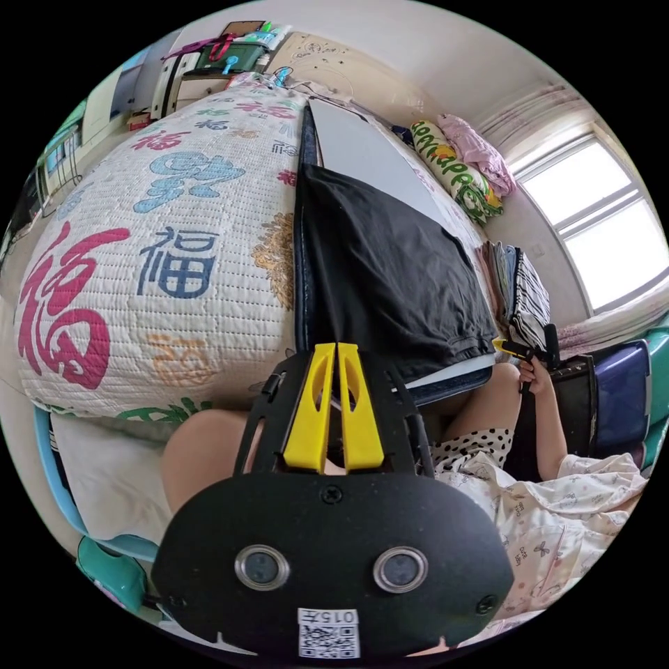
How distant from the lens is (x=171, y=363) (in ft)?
0.619

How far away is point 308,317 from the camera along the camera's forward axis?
0.854 ft

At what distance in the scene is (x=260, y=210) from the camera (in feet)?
0.946

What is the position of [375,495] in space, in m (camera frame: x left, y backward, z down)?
(-0.011, -0.046, 0.044)

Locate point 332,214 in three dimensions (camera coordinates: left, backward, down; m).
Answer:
(0.007, -0.324, -0.237)

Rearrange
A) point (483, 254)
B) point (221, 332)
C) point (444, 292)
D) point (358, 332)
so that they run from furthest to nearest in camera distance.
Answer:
point (483, 254)
point (444, 292)
point (358, 332)
point (221, 332)

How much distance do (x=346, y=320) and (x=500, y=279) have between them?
3.423 feet

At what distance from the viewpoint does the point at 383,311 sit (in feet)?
1.034

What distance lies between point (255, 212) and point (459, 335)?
524 mm

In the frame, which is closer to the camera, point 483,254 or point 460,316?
point 460,316

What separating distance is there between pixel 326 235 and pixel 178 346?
28.0 centimetres

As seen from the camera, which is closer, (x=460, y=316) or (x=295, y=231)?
(x=295, y=231)

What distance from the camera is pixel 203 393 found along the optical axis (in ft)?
0.842

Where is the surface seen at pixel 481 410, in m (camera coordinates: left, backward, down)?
(-0.570, -0.617, 0.270)

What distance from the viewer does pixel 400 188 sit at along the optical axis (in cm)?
56.4

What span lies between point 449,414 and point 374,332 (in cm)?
75.4

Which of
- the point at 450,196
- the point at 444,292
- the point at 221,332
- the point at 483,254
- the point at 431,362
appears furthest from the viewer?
the point at 450,196

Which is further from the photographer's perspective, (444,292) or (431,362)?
(444,292)

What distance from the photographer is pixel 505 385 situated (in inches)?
23.95

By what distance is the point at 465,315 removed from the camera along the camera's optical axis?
1.595ft

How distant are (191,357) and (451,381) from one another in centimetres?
48.5

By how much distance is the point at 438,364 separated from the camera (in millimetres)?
367

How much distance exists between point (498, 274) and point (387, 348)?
1.002 m
